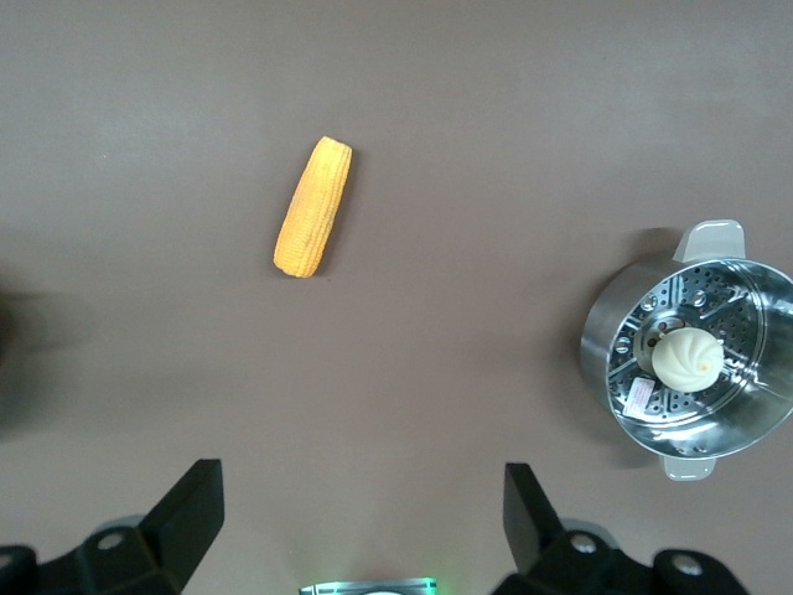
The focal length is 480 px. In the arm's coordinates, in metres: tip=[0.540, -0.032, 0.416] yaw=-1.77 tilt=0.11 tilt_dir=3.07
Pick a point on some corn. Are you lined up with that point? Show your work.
Corn: pixel (306, 226)
Where the gripper would land: (382, 272)
Offset right in the image ≈ -0.080 m
Offset up in the image ≈ 0.059 m
Image right, in the arm's axes = (cos(yaw), sin(yaw)) = (cos(-1.77), sin(-1.77)) = (-0.198, -0.980)
Image up, in the arm's axes = (-sin(yaw), cos(yaw)) = (0.980, -0.198)
Move = offset right * image right + offset up * image up = -0.080 * (-0.198, -0.980) + 0.059 * (0.980, -0.198) = (0.074, 0.067) m
Goal = tip + move = (0.540, -0.032) + (0.074, 0.067) = (0.614, 0.035) m
Length of the move = sqrt(0.074^2 + 0.067^2) = 0.100 m
Lined up (within 0.02 m)? 0.100 >= 0.02, so no
